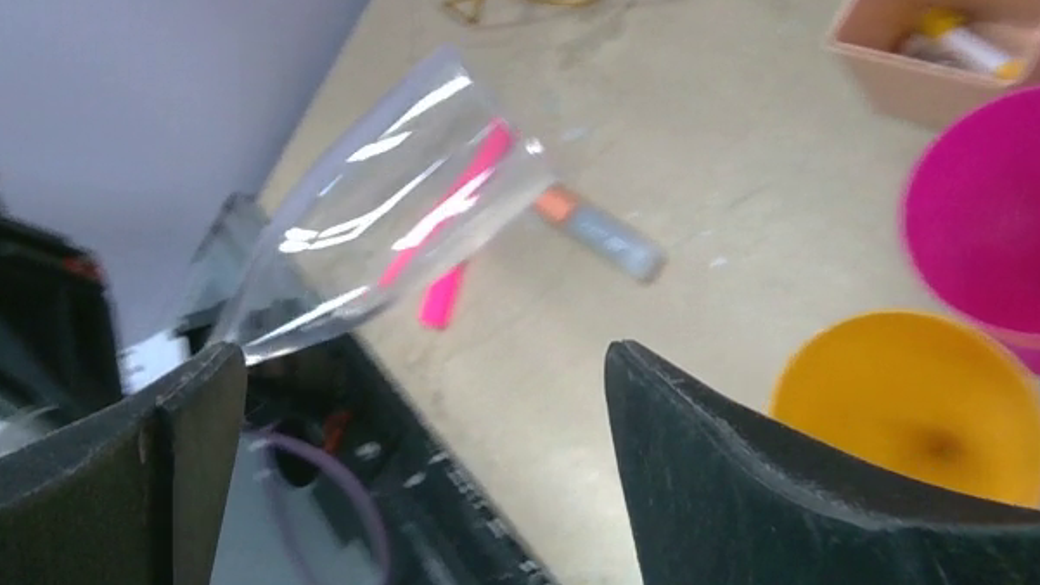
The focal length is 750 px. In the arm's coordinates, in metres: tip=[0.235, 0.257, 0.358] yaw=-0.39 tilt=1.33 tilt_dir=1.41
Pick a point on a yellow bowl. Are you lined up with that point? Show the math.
Yellow bowl: at (900, 388)
Going straight down, the gripper lands at: (882, 468)
Offset right in the picture ≈ 0.035 m
Offset up in the picture ≈ 0.022 m
Picture right, in the arm's axes = (cos(yaw), sin(yaw)) = (cos(-0.39), sin(-0.39)) = (0.925, -0.380)
Picture up, in the arm's axes = (-sin(yaw), cos(yaw)) = (0.380, 0.925)
Move = offset right · picture right + offset up · picture up = 0.035 · (0.925, -0.380) + 0.022 · (0.380, 0.925) = (0.041, 0.007) m
Goal = tip + move = (0.235, 0.257) + (0.041, 0.007) = (0.276, 0.264) m
Distance to move = √(0.041² + 0.007²) = 0.042 m
Lined up (within 0.02 m)? 0.042 ≥ 0.02, so no
